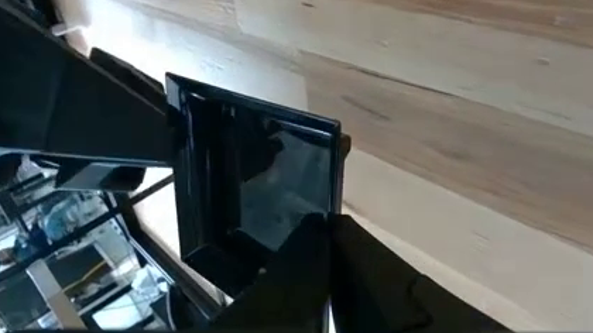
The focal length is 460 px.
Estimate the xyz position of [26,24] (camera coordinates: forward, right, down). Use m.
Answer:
(0.127, -0.077, -0.040)

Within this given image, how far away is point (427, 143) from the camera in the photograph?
0.625ft

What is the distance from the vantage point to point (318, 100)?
0.23 metres

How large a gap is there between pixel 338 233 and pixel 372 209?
150 mm

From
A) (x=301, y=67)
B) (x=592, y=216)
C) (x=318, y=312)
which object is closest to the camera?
(x=318, y=312)

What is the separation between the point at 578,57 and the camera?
0.13 m

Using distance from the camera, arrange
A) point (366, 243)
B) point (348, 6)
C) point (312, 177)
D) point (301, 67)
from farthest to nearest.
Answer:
point (301, 67)
point (348, 6)
point (312, 177)
point (366, 243)

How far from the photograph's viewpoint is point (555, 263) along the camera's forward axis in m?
0.17

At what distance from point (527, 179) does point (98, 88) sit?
0.14 m

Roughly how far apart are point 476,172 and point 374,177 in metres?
0.06

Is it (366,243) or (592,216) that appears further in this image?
(592,216)

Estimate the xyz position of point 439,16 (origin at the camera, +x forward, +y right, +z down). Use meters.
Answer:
(0.158, 0.050, -0.052)

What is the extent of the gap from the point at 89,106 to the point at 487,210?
0.491ft

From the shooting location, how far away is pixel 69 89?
0.421 ft

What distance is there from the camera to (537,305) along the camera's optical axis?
18.7 centimetres

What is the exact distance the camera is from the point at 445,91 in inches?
6.72

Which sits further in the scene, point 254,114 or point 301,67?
point 301,67

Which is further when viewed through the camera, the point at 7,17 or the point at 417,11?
the point at 417,11

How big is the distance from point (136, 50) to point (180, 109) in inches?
11.07

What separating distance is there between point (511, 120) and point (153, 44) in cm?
27.7

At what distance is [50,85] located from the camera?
12.8cm

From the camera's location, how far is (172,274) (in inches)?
23.98

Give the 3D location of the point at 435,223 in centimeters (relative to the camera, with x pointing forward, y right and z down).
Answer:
(20.9, 6.3, 2.6)
